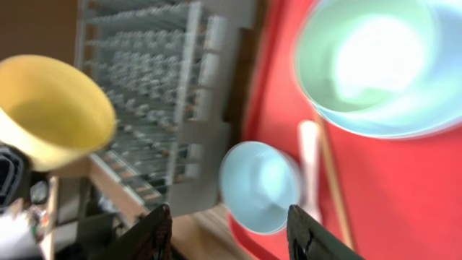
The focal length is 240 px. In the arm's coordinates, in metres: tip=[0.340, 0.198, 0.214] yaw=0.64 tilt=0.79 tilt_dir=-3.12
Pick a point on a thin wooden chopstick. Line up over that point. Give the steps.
Thin wooden chopstick: pixel (330, 170)
Going straight down, the gripper lands at: (354, 160)
Gap right in the picture ~ -0.024 m
Gap up in the picture ~ -0.014 m
Picture right, in the arm's axes = (cos(yaw), sin(yaw)) = (cos(0.64), sin(0.64)) = (0.802, 0.597)
Picture up, in the arm's axes = (-sin(yaw), cos(yaw)) = (-0.597, 0.802)
Move = gap right * picture right + gap up * picture up = -0.024 * (0.802, 0.597) + (-0.014) * (-0.597, 0.802) = (-0.011, -0.026) m
Target = tip + move = (0.340, 0.198) + (-0.011, -0.026) = (0.329, 0.172) m
Length of the move = sqrt((-0.011)**2 + (-0.026)**2) = 0.028 m
Lined up to begin with (within 0.02 m)? 0.028 >= 0.02, so no
